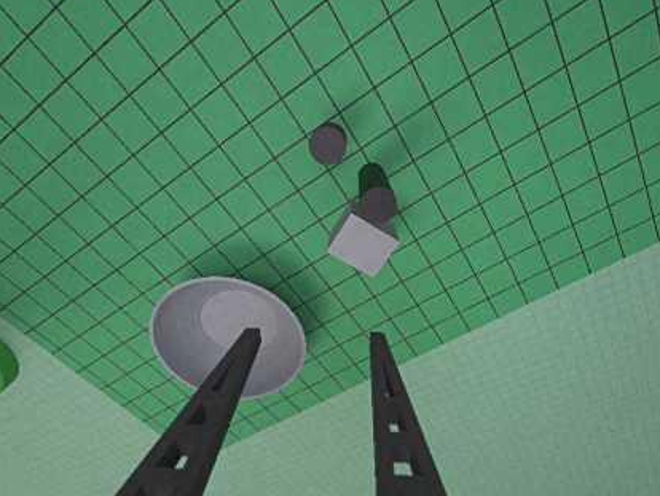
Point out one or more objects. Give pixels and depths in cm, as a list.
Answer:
- block (362, 241): 24.8 cm
- bowl (216, 322): 32.4 cm
- cylinder (375, 195): 19.3 cm

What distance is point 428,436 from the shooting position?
38.0 cm

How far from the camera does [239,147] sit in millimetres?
263

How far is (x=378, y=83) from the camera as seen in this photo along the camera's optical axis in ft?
0.785

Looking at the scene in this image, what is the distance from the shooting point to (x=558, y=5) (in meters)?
0.214

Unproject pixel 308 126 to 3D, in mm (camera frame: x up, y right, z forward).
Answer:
(87, -14, 253)

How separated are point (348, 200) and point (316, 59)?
0.320 feet

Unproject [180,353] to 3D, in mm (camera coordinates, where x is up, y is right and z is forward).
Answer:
(-96, -134, 317)

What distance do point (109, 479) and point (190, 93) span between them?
47.4 cm

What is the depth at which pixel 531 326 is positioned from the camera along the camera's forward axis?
31.2 cm

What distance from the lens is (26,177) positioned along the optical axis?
0.927 feet

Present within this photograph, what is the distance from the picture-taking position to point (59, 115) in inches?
10.33

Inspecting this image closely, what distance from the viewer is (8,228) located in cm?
30.1

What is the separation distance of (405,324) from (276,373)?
0.130 m

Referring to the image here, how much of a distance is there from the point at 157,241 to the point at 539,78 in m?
0.315
